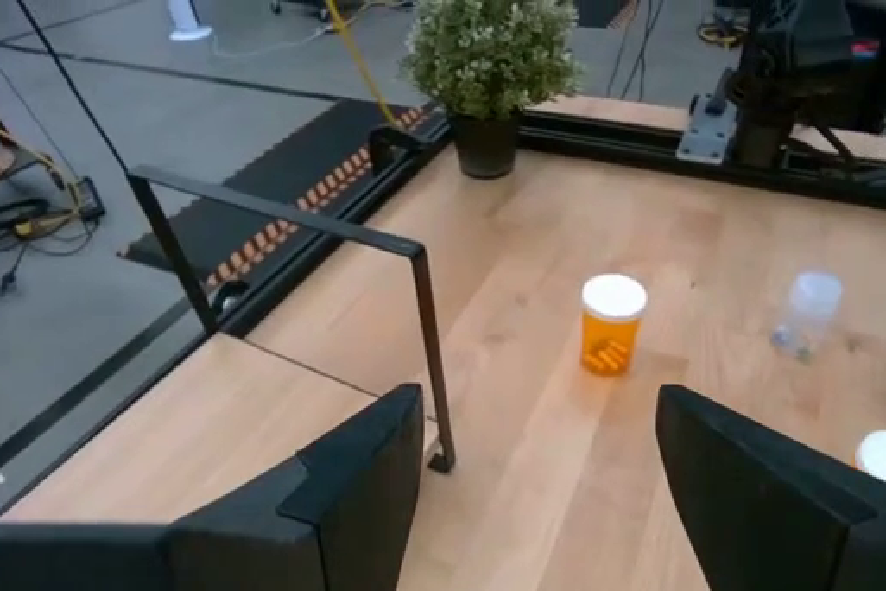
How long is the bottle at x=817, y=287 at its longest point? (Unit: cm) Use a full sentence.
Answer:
Based on the photo, the length of the bottle at x=817, y=287 is estimated at 6.4 cm.
